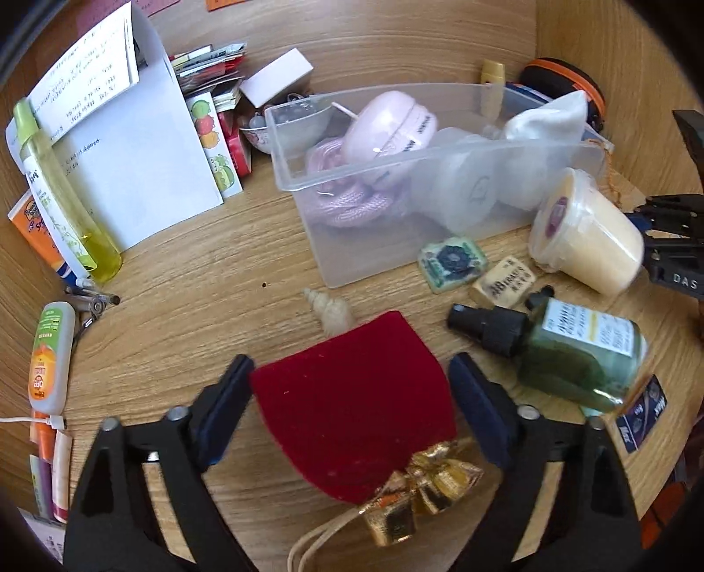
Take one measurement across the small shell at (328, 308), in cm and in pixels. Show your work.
Actual size ≈ 1.9 cm
Opposite edges: (314, 316), (345, 300)
Size in pixels = √((345 - 314)² + (316 - 300)²) = 35 px
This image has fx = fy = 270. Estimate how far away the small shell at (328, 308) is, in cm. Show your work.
Depth = focal length · actual size / size in pixels = 270 · 1.9 / 35 = 14.7 cm
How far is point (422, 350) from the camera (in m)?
0.10
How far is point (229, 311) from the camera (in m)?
0.15
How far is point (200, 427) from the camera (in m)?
0.06
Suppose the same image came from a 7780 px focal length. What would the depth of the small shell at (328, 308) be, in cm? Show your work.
Depth = focal length · actual size / size in pixels = 7780 · 1.9 / 35 = 422.3 cm
